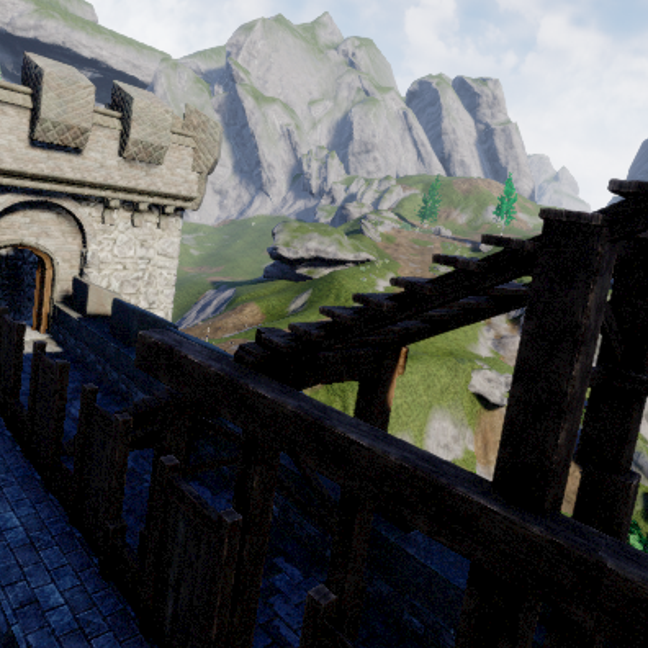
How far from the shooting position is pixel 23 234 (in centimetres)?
1601

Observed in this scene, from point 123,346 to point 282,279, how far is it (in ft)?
186

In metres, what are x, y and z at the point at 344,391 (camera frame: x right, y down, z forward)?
(1.76, 4.88, 39.09)

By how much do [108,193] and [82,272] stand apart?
262cm

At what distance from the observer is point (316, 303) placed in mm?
55176

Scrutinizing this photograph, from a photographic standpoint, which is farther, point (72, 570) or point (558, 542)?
point (72, 570)

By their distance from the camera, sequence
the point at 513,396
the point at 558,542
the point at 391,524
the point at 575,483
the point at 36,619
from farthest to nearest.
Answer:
1. the point at 575,483
2. the point at 391,524
3. the point at 36,619
4. the point at 513,396
5. the point at 558,542

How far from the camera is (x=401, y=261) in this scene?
2615 inches

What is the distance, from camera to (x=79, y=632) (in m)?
5.31

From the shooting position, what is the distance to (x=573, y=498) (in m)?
37.8

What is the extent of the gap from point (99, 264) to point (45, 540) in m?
12.4

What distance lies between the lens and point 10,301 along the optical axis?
2364cm

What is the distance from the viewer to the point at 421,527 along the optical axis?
3.30 m

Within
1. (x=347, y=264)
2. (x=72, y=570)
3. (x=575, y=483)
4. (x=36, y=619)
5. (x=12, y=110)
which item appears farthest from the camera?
(x=347, y=264)

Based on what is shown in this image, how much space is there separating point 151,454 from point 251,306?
159 ft

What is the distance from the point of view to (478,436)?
133 ft

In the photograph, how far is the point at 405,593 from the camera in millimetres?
6974

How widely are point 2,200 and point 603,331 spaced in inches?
627

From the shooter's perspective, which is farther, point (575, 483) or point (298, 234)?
point (298, 234)

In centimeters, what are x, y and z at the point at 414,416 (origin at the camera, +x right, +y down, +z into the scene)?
(696, 675, 3895)

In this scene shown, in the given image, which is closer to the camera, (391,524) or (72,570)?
(72,570)

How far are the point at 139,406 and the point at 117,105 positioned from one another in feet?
41.4

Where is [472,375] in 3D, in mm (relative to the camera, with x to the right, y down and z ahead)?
(12023, 4040, 41178)
